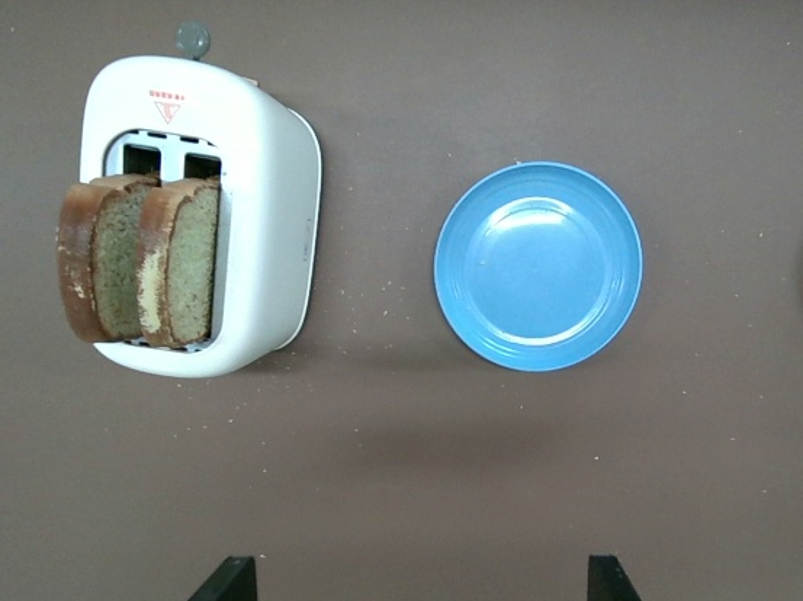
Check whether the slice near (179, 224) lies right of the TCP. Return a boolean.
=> false
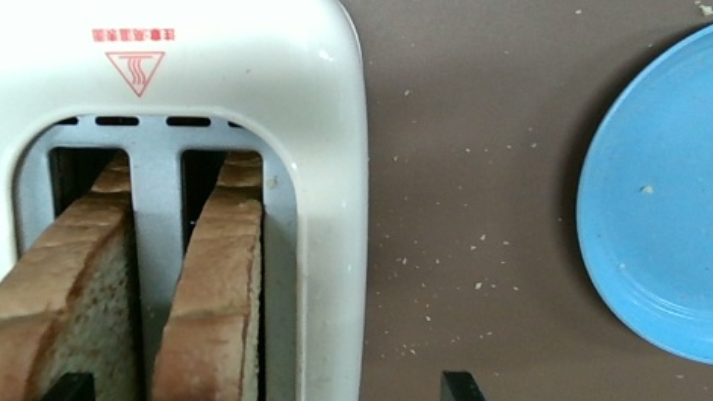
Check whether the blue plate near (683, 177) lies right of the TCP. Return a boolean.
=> true
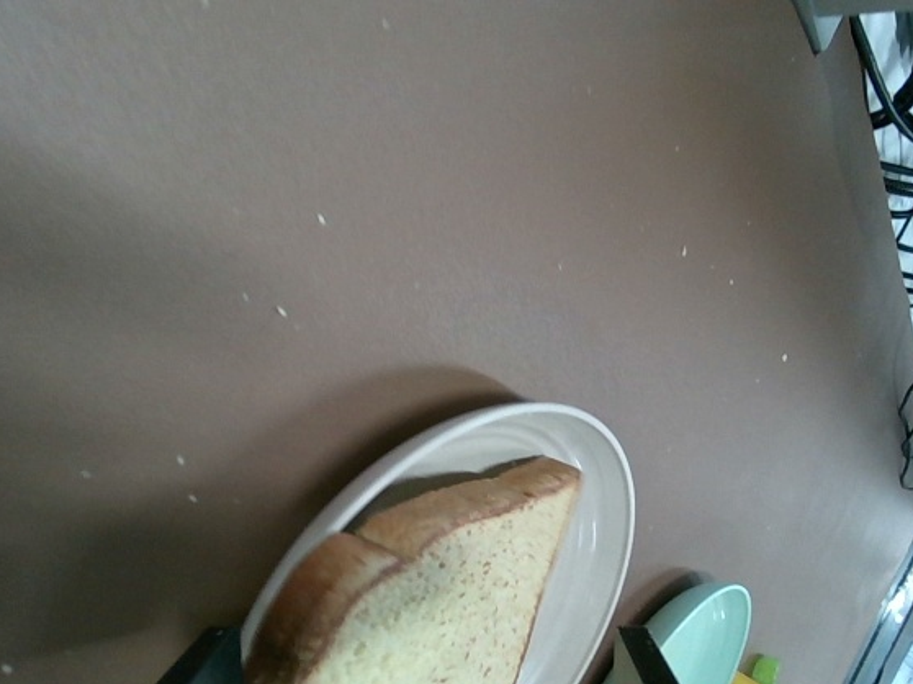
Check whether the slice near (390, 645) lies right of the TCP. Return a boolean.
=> false
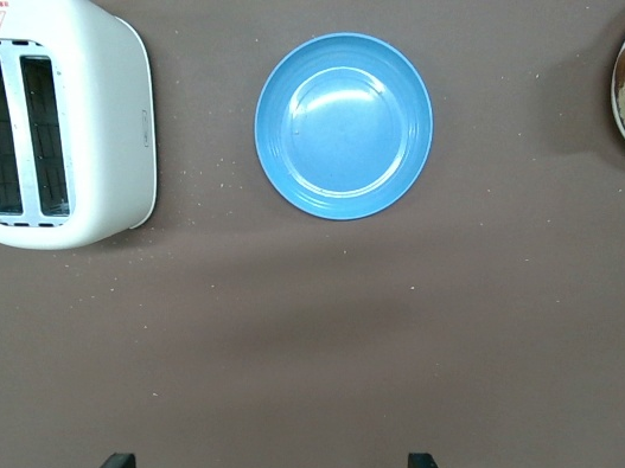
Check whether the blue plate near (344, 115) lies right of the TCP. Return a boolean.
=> true
